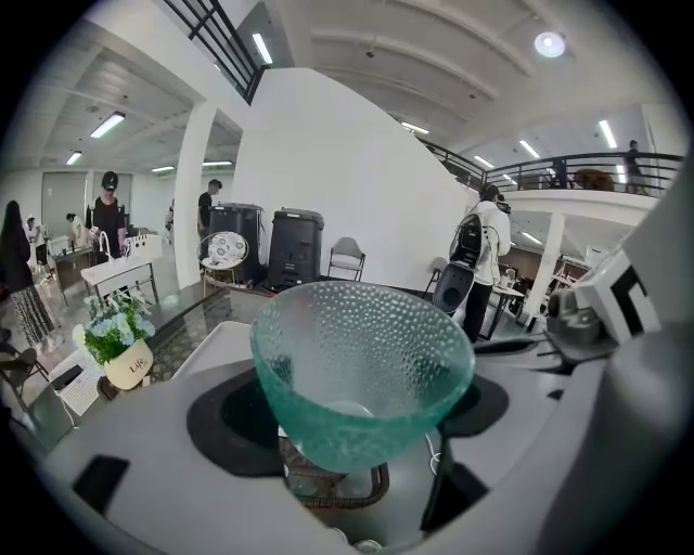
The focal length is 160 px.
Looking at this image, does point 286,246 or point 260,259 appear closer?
point 286,246

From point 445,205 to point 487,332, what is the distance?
6.863 ft

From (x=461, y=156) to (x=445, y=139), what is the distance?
28.95 inches

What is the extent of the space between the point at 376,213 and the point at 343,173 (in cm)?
76.7

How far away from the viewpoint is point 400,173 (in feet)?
7.291

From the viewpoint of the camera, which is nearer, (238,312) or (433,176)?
(238,312)

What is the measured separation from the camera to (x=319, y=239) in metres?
1.829

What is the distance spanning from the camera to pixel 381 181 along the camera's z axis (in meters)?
2.240

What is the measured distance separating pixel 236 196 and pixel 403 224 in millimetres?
2666

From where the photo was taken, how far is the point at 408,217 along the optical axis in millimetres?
2434

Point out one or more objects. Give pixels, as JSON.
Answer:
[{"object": "teal dimpled glass cup", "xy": [360, 366]}]

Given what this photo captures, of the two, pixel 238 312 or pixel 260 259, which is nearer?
pixel 238 312

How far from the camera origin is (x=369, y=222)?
2407mm

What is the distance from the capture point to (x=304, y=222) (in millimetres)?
1645

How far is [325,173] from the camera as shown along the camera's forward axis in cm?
214.2

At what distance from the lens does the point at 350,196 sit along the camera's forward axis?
2.272 meters

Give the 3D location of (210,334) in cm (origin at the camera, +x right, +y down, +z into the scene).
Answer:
(-34.7, 14.6, 32.8)

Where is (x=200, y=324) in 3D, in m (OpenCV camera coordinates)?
(-0.439, 0.142, 0.375)
